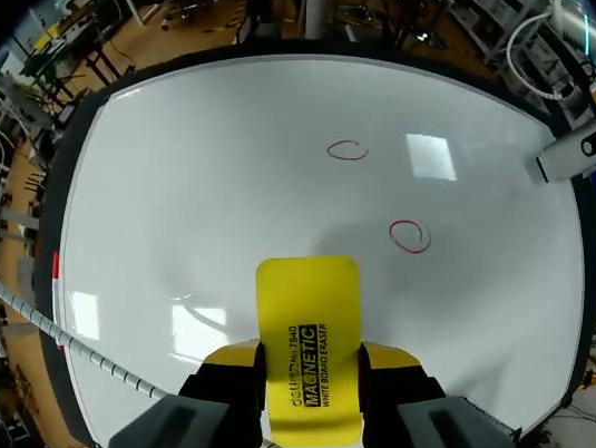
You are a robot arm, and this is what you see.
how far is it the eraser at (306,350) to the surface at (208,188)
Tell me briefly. 172 millimetres or so.
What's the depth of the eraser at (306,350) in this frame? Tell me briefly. 93 millimetres.
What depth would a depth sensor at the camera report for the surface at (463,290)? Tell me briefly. Depth: 185 millimetres.
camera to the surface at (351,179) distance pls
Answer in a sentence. Its depth is about 211 millimetres.
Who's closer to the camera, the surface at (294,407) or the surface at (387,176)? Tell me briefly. The surface at (294,407), by the look of it.
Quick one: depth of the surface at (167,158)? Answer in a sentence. The surface at (167,158) sits about 221 millimetres away.
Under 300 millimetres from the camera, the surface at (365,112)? yes
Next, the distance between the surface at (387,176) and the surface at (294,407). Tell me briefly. approx 202 millimetres
